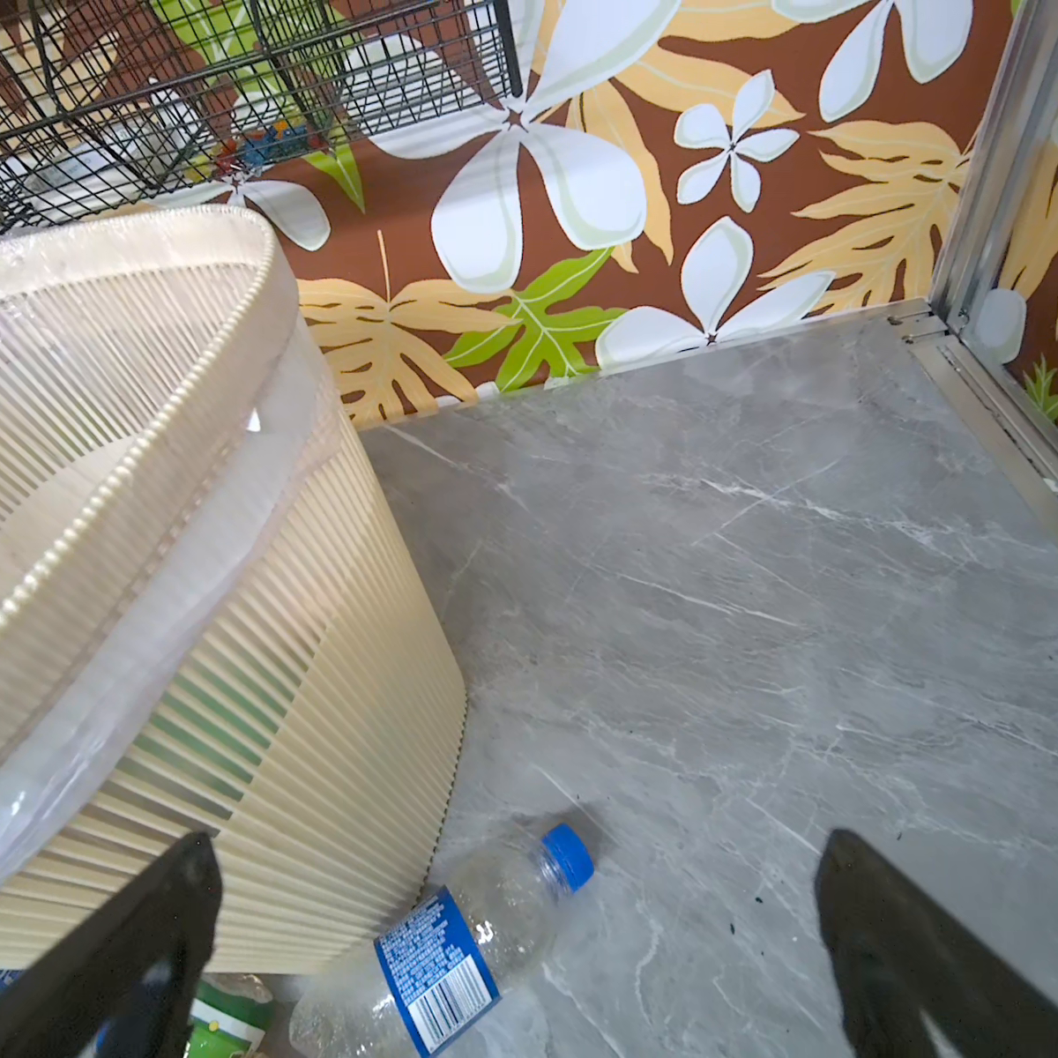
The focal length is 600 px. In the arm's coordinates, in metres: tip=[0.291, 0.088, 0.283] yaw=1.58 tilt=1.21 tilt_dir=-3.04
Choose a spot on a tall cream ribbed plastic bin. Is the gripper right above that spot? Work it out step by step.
Tall cream ribbed plastic bin: at (50, 619)
Where the gripper would land: (646, 1014)
Offset right in the picture ~ -0.093 m
Offset up in the picture ~ 0.046 m
Picture right, in the arm's axes = (cos(yaw), sin(yaw)) = (cos(1.58), sin(1.58)) = (-0.009, 1.000)
Picture up, in the arm's axes = (-sin(yaw), cos(yaw)) = (-1.000, -0.009)
Move = offset right * picture right + offset up * picture up = -0.093 * (-0.009, 1.000) + 0.046 * (-1.000, -0.009) = (-0.045, -0.093) m
New position = tip + move = (0.291, 0.088) + (-0.045, -0.093) = (0.246, -0.005) m
Length of the move = sqrt((-0.045)**2 + (-0.093)**2) = 0.103 m
Lined up (within 0.02 m)? 0.103 >= 0.02, so no
